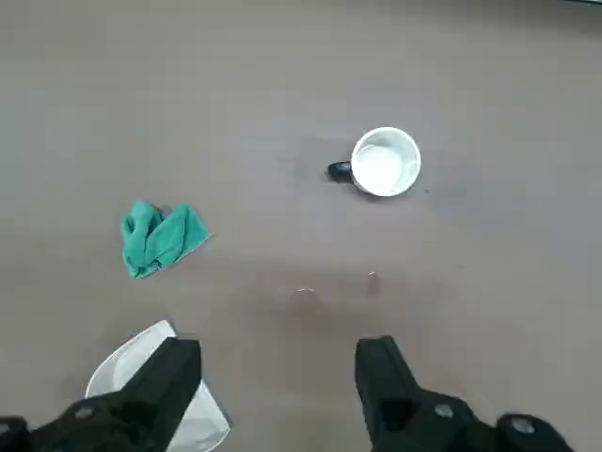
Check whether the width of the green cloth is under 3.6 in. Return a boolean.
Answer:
false
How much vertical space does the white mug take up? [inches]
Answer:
Its top is 2.9 in up.
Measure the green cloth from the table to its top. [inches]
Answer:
I'd say 1.7 in.
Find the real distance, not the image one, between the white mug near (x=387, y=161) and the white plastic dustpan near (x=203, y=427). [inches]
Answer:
Estimated: 21.5 in.
